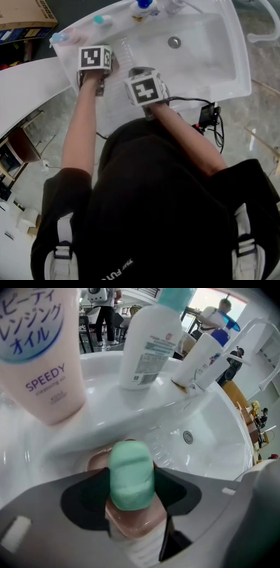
What is the distance between the camera and pixel 81,436 (centimeters)?
7.4 cm.
What is the distance between the camera and pixel 148,354 (centimeters)?
6.6 cm.
What is the distance between the camera and pixel 119,479 (centimeters)?
8.1 cm.
What is the distance between the camera and pixel 173,484 (centimeters)?
5.8 cm.
What is the distance between the camera and pixel 140,391 (centimeters)?
11.6 cm.
What is the distance between the camera and pixel 138,474 (centimeters)?
8.6 cm.
How far back from the lens is pixel 181,447 (centimeters)?
31.3 cm.
Could you work out the distance between pixel 140,391 and pixel 138,474 (centimeters)?
11.0 cm.
